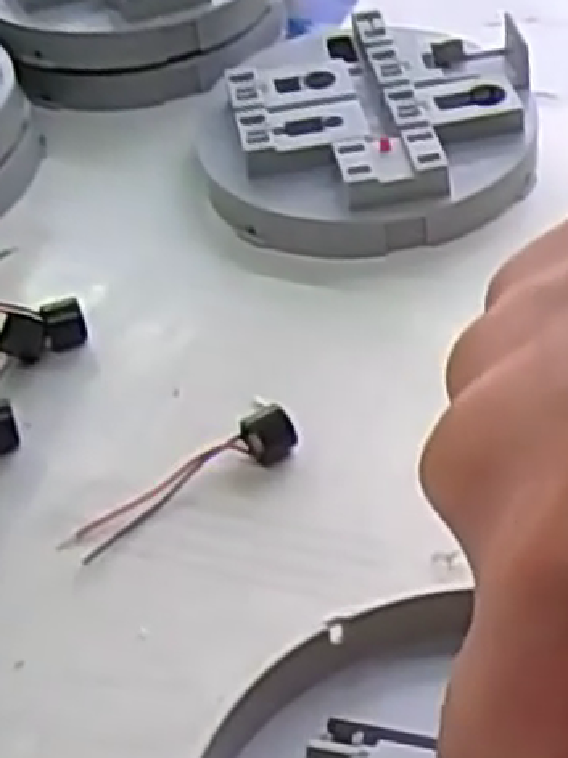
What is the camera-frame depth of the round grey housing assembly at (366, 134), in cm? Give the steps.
Opposite edges: (197, 134), (537, 134)
Actual size across the view ≈ 10.4 cm
Size in pixels = 537 - 197 = 340 px
Focal length ≈ 1260 px
Depth = focal length × actual size / size in pixels = 1260 × 10.4 / 340 = 38.5 cm
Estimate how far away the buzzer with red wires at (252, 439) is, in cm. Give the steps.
Opposite edges: (84, 563), (290, 416)
Actual size across the view ≈ 5.8 cm
Size in pixels = √((290 - 84)² + (563 - 416)²) = 253 px
Depth = focal length × actual size / size in pixels = 1260 × 5.8 / 253 = 28.9 cm
